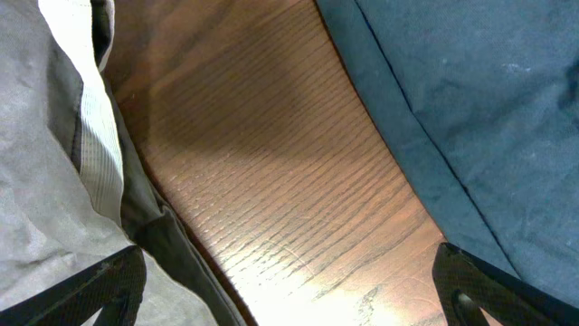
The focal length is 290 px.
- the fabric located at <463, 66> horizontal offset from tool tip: Right by 10.9 centimeters
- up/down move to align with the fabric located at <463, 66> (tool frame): Up by 5.0 centimeters
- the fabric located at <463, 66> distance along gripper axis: 11.9 centimeters
